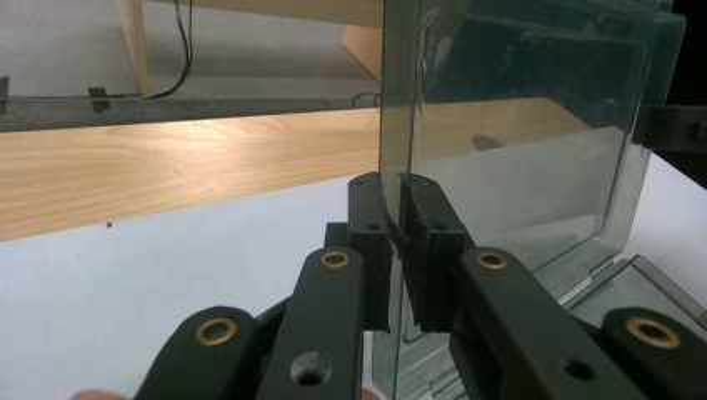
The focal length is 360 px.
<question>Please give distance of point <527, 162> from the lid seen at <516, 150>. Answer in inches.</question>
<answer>0.4 in</answer>
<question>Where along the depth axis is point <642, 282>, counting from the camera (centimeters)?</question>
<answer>21.3 cm</answer>
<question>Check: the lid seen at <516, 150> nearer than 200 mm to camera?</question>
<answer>Yes</answer>
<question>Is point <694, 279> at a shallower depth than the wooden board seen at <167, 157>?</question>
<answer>No</answer>
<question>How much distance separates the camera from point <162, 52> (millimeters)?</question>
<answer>1535 mm</answer>
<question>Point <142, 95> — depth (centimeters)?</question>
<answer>132.8 cm</answer>
